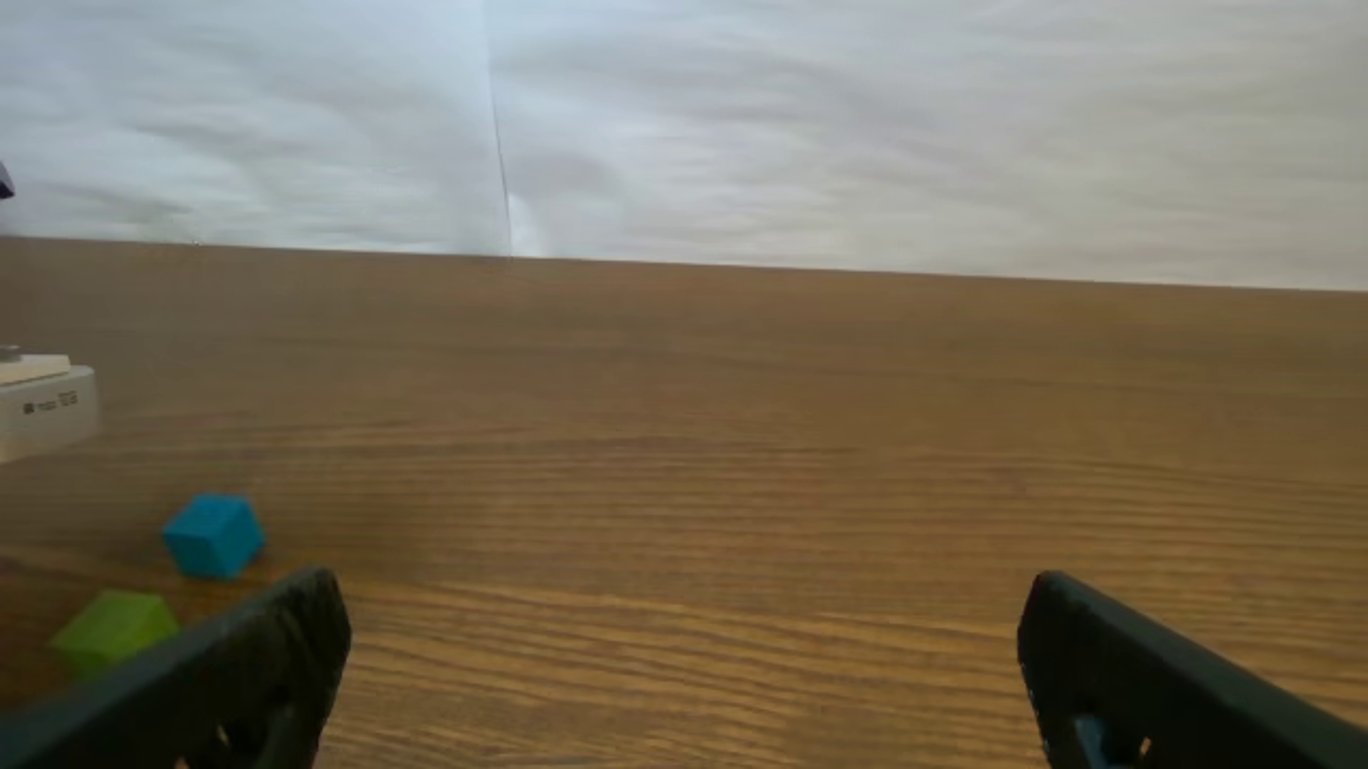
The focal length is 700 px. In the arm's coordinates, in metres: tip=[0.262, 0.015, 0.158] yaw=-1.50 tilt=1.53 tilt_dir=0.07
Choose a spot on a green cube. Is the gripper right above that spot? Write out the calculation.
Green cube: pixel (125, 620)
Going straight down, the gripper lands: below the picture
Error right in the picture ~ -0.220 m
Error up in the picture ~ 0.113 m
Picture right, in the arm's axes = (cos(yaw), sin(yaw)) = (cos(-1.50), sin(-1.50)) = (0.071, -0.997)
Picture up, in the arm's axes = (-sin(yaw), cos(yaw)) = (0.997, 0.071)
Move = error right * picture right + error up * picture up = -0.220 * (0.071, -0.997) + 0.113 * (0.997, 0.071) = (0.097, 0.227) m
New position = tip + move = (0.262, 0.015) + (0.097, 0.227) = (0.359, 0.242) m
Distance to move = sqrt(0.097**2 + 0.227**2) = 0.247 m
Lined up (within 0.02 m)? 0.247 >= 0.02, so no
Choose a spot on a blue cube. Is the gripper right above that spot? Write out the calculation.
Blue cube: pixel (210, 535)
Going straight down, the gripper lands: below the picture
Error right in the picture ~ -0.218 m
Error up in the picture ~ 0.164 m
Picture right, in the arm's axes = (cos(yaw), sin(yaw)) = (cos(-1.50), sin(-1.50)) = (0.071, -0.997)
Picture up, in the arm's axes = (-sin(yaw), cos(yaw)) = (0.997, 0.071)
Move = error right * picture right + error up * picture up = -0.218 * (0.071, -0.997) + 0.164 * (0.997, 0.071) = (0.148, 0.229) m
New position = tip + move = (0.262, 0.015) + (0.148, 0.229) = (0.410, 0.244) m
Distance to move = sqrt(0.148**2 + 0.229**2) = 0.273 m
Lined up (within 0.02 m)? 0.273 >= 0.02, so no
